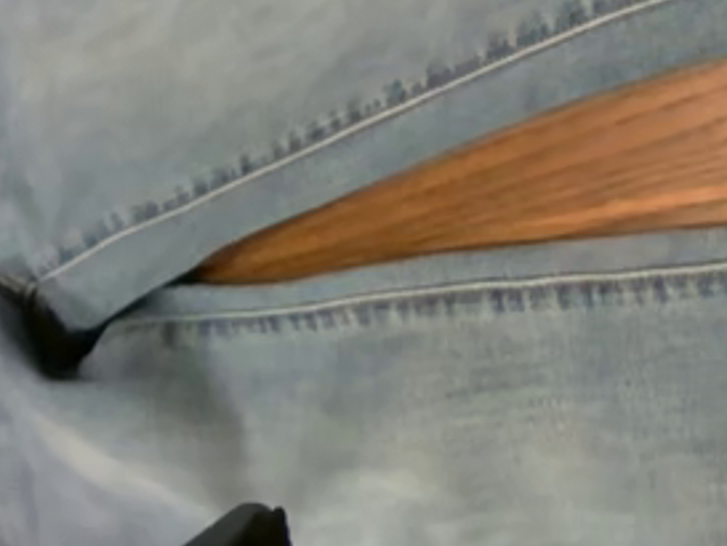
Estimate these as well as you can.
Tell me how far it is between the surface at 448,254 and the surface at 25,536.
0.354 meters
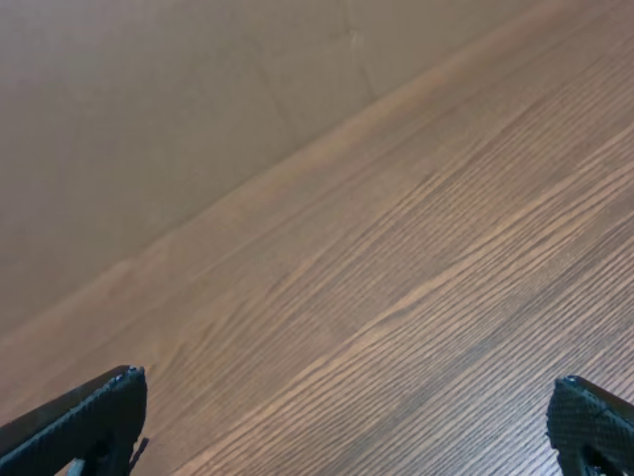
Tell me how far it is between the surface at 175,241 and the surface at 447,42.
0.525 meters
